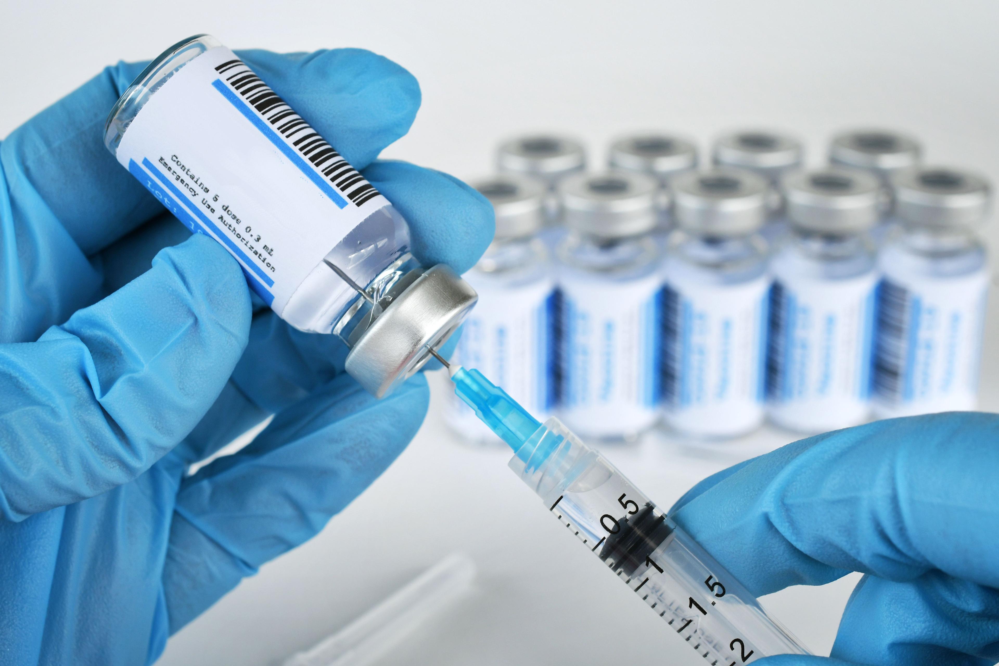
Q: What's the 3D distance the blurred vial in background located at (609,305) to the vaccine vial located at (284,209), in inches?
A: It's about 4 inches.
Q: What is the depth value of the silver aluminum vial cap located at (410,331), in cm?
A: I'd estimate 19 centimeters.
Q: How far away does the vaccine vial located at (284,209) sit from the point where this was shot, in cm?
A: 19 centimeters.
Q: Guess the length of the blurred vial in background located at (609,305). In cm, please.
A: It measures roughly 5 centimeters.
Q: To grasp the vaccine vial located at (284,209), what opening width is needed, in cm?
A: I'd say 2 centimeters.
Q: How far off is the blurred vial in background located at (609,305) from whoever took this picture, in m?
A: Estimated at 0.28 meters.
